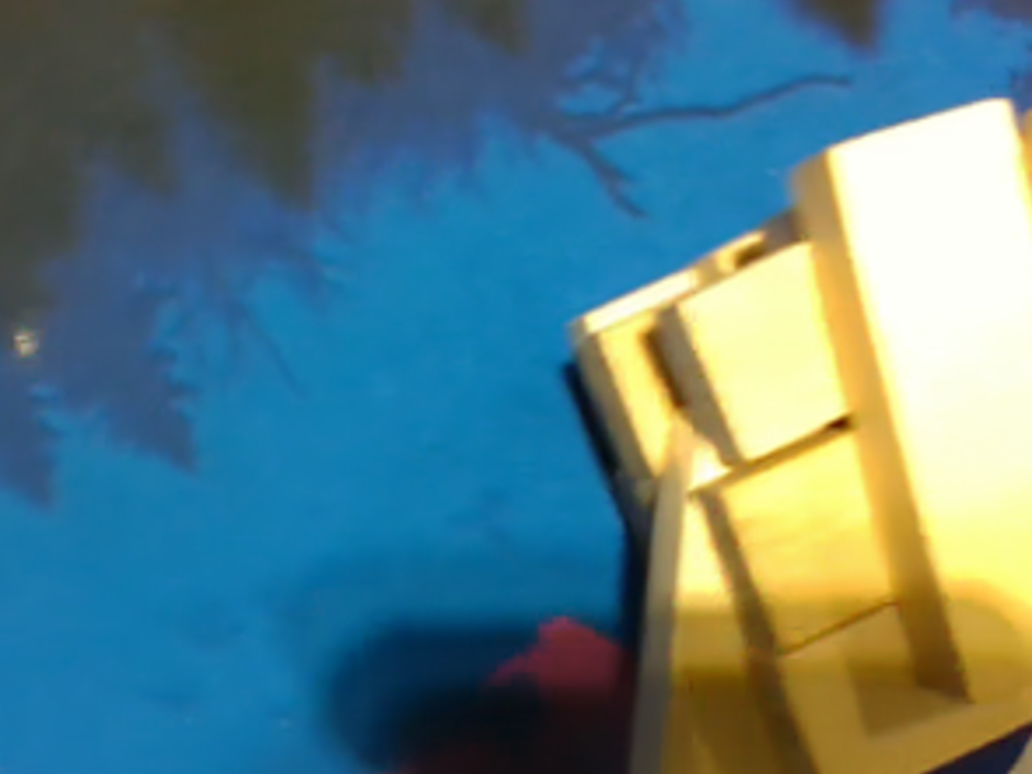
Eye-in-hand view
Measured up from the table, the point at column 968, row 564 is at 85 millimeters.
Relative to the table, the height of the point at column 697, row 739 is 58 millimeters.
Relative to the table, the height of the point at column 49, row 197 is 0 millimeters.
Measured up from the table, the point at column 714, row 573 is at 59 millimeters.
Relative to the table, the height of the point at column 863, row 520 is 74 millimeters.
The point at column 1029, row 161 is 78 millimeters above the table.
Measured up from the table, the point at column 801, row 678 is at 72 millimeters.
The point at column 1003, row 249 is 86 millimeters above the table.
